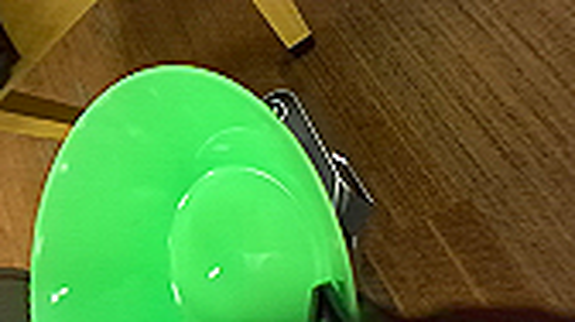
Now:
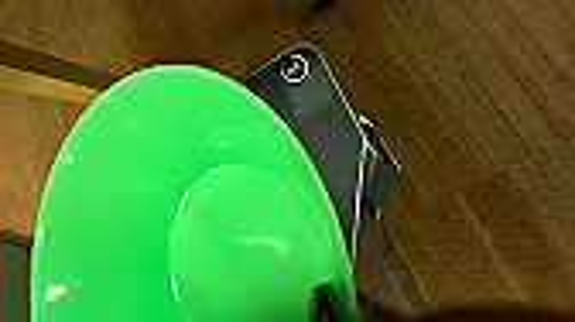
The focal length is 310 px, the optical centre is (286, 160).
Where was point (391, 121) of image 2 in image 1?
[367, 154]
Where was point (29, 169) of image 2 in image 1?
[19, 203]
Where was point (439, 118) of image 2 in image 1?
[408, 151]
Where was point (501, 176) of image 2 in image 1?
[466, 203]
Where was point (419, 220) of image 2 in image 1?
[395, 247]
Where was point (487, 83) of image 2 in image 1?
[448, 120]
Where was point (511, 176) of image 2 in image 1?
[475, 203]
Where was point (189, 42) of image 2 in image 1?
hidden
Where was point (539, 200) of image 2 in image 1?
[500, 225]
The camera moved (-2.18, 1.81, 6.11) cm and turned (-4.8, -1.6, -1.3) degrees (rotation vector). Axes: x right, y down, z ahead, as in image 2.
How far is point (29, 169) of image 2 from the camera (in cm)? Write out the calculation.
In image 1: (19, 203)
Lens distortion: small
Corrected for the turn = (19, 203) rotated by (4.8, 1.6, 1.3) degrees = (35, 170)
Shift in x = 35 - 29 = 6 px, too small to triangulate
Estimated depth ~ 146.4 cm
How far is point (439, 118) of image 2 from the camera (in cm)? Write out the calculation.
In image 1: (408, 151)
Lens distortion: small
Corrected for the turn = (408, 151) rotated by (4.8, 1.6, 1.3) degrees = (419, 128)
Shift in x = 419 - 439 = -20 px
Pixels from centre = 419 - 286 = 133 px
Depth = (focal length * move right - pixels from centre * move ahead) / shift = (310 * (-2.18) - 133 * 6.11) / (-20) = (-675.8 - 812.63) / (-20) = -1488.43 / (-20) = 74.4 cm
